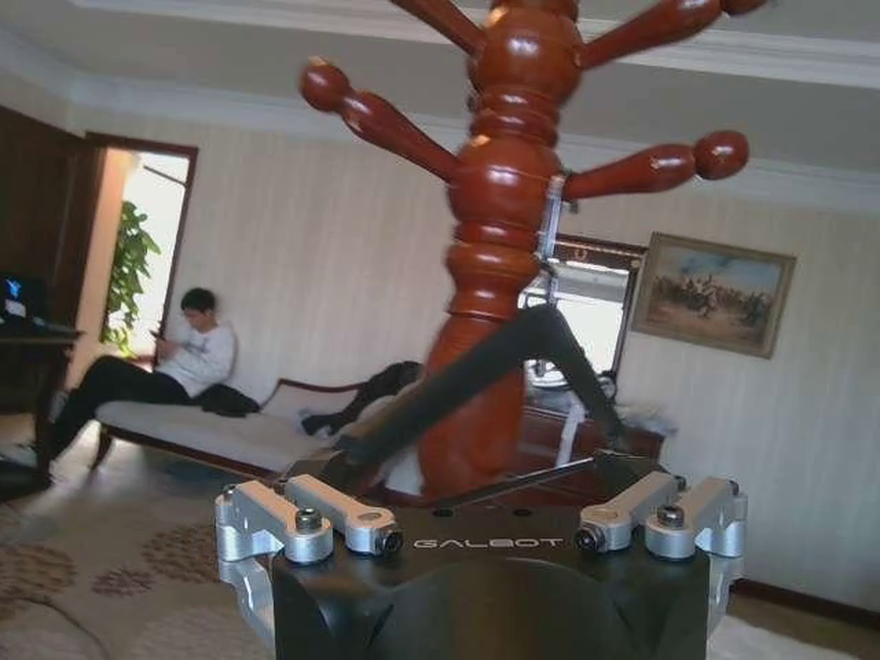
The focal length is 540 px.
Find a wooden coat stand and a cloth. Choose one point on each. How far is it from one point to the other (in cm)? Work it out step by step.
Wooden coat stand: pixel (530, 55), depth ≈ 37.8 cm
Cloth: pixel (200, 365), depth ≈ 352.5 cm
Gap across the image ≈ 169.0 cm
Depth gap = 352.5 − 37.8 = 314.7 cm
Total distance = √(gap across the image² + depth gap²) = √(169.0² + 314.7²) = 357.2 cm
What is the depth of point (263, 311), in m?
3.747
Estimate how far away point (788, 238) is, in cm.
315.1
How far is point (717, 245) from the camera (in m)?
3.218
